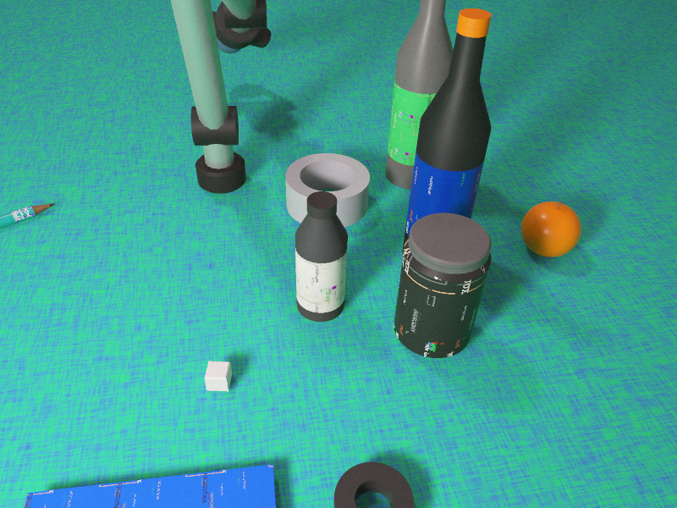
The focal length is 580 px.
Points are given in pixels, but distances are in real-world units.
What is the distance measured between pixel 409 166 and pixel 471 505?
0.477 meters

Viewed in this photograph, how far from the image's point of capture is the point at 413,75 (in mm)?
745

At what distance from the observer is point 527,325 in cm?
65.8

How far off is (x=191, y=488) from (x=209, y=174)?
0.448 m

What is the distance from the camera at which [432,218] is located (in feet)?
1.895

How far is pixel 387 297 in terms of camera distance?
0.684 meters

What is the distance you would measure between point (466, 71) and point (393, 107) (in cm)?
23.6

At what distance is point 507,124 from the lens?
101.5cm

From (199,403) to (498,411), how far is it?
292 mm

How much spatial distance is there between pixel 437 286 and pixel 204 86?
378 mm

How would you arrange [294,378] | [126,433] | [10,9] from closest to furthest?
[126,433], [294,378], [10,9]

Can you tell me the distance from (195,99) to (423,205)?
1.038 feet

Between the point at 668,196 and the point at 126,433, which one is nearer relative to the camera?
the point at 126,433

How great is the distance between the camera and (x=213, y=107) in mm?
736

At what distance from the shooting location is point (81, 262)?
0.715 m

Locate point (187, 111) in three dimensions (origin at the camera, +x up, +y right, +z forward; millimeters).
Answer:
(249, -264, 1015)

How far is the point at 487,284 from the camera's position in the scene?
2.320 ft

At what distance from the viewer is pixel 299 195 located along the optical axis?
75.7 cm

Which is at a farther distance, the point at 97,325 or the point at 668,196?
the point at 668,196

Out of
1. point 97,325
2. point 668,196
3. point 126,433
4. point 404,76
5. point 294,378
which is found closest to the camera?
point 126,433

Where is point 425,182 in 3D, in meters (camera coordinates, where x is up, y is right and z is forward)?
(0.079, 0.096, 0.643)

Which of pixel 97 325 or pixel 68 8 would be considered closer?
pixel 97 325

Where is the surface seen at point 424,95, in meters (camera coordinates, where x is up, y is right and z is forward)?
(0.207, 0.112, 0.758)
